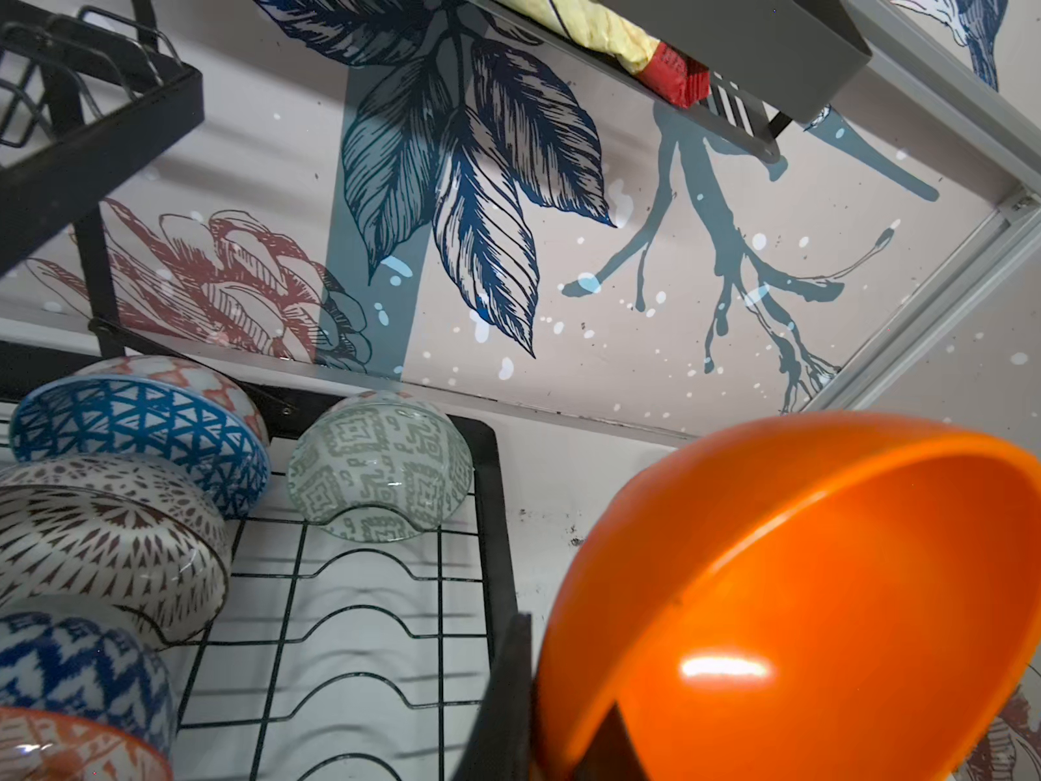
nearest to cam (the grey-green bowl at (382, 466)|the blue triangle bowl at (138, 427)): the blue triangle bowl
width (the grey-green bowl at (382, 466)): 11.9 centimetres
